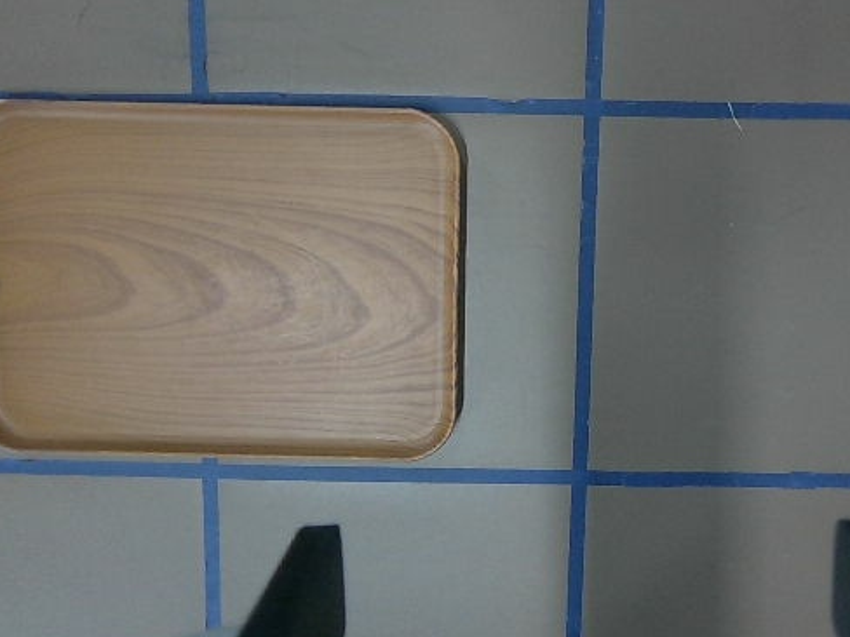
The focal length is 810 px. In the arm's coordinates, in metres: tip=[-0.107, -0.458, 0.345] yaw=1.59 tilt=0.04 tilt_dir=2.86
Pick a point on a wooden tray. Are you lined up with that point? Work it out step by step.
Wooden tray: at (199, 277)
Where the gripper would land: (538, 299)
Error right in the image: about -0.216 m
Error up in the image: about 0.018 m
Image right, in the arm's axes = (cos(yaw), sin(yaw)) = (cos(1.59), sin(1.59)) = (-0.019, 1.000)
Image up, in the arm's axes = (-sin(yaw), cos(yaw)) = (-1.000, -0.019)
Move = error right * image right + error up * image up = -0.216 * (-0.019, 1.000) + 0.018 * (-1.000, -0.019) = (-0.014, -0.216) m
Goal = tip + move = (-0.107, -0.458) + (-0.014, -0.216) = (-0.121, -0.674) m
Length of the move = sqrt((-0.014)^2 + (-0.216)^2) = 0.216 m
Lined up (within 0.02 m)? 0.216 >= 0.02, so no
